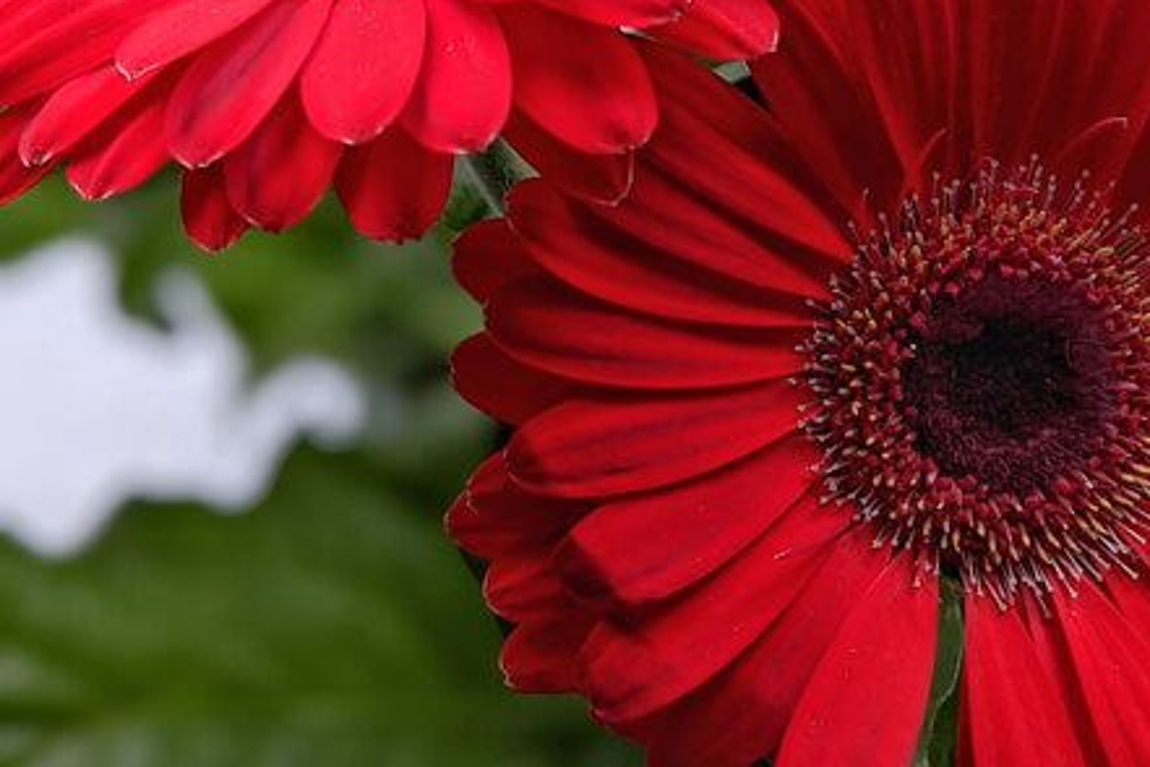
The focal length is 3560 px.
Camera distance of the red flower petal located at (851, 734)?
25.2 centimetres.

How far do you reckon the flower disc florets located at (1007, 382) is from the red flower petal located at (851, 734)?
4.0 centimetres.

